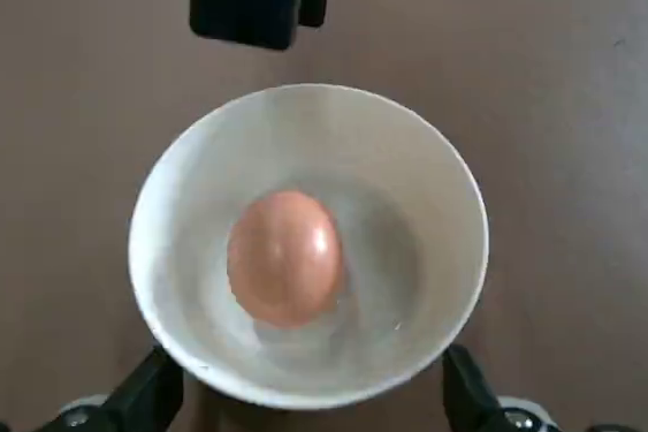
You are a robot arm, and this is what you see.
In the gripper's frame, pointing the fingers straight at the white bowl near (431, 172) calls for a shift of 0.043 meters right and 0.062 meters up.
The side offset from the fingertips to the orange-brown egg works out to 0.010 meters left.
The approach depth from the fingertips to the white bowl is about 0.023 meters.
